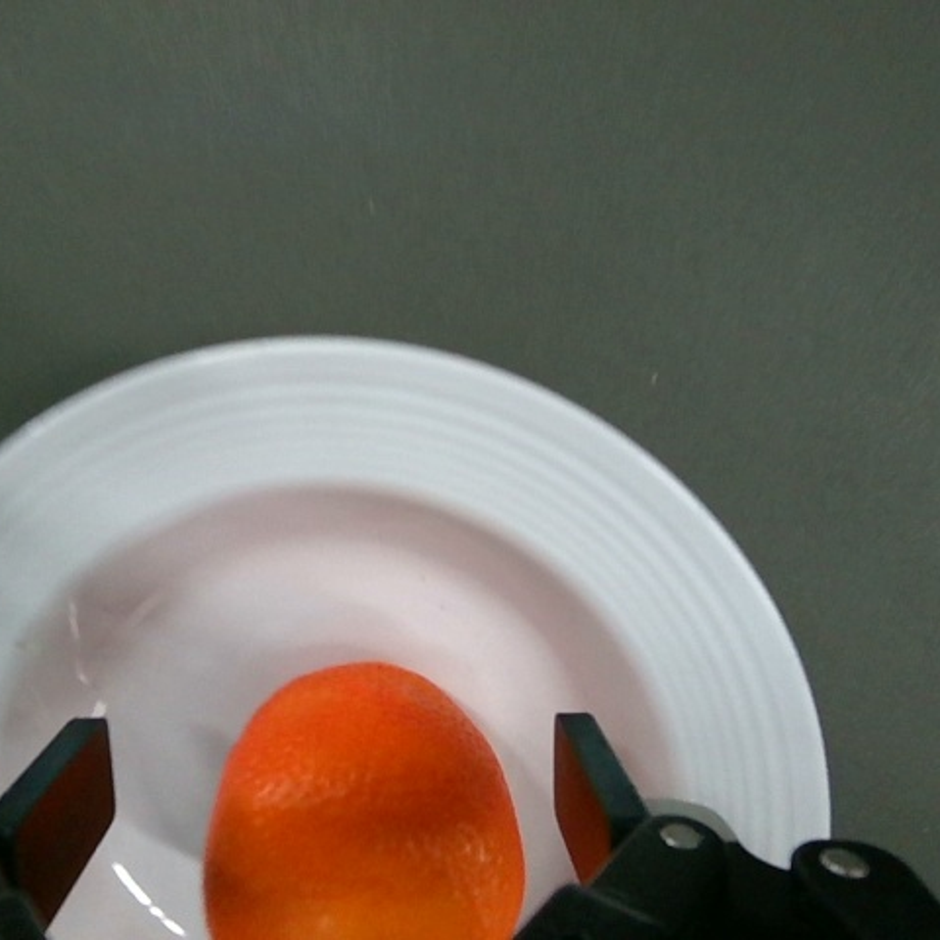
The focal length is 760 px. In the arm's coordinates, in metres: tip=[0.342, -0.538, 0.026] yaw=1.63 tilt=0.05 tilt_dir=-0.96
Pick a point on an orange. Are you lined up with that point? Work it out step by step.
Orange: pixel (363, 803)
Going straight down, the gripper lands at: (336, 765)
Gap right in the picture: about 0.008 m
Gap up in the picture: about 0.009 m, after correcting for the viewing angle (in raw pixels, the point is below the landing spot)
Picture right, in the arm's axes = (cos(yaw), sin(yaw)) = (cos(1.63), sin(1.63)) = (-0.059, 0.998)
Picture up, in the arm's axes = (-sin(yaw), cos(yaw)) = (-0.998, -0.059)
Move = gap right * picture right + gap up * picture up = 0.008 * (-0.059, 0.998) + 0.009 * (-0.998, -0.059) = (-0.009, 0.007) m
New position = tip + move = (0.342, -0.538) + (-0.009, 0.007) = (0.333, -0.531) m
Distance to move = sqrt((-0.009)^2 + 0.007^2) = 0.011 m
Lined up (within 0.02 m)? 0.011 < 0.02, so yes
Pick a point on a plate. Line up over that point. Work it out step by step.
Plate: pixel (339, 422)
Going straight down, the gripper lands at: (336, 765)
Gap right in the picture: about 0.001 m
Gap up in the picture: about 0.074 m
Picture right, in the arm's axes = (cos(yaw), sin(yaw)) = (cos(1.63), sin(1.63)) = (-0.059, 0.998)
Picture up, in the arm's axes = (-sin(yaw), cos(yaw)) = (-0.998, -0.059)
Move = gap right * picture right + gap up * picture up = 0.001 * (-0.059, 0.998) + 0.074 * (-0.998, -0.059) = (-0.074, -0.003) m
New position = tip + move = (0.342, -0.538) + (-0.074, -0.003) = (0.268, -0.541) m
Distance to move = sqrt((-0.074)^2 + (-0.003)^2) = 0.074 m
Lined up before moving (within 0.02 m)? 0.074 >= 0.02, so no
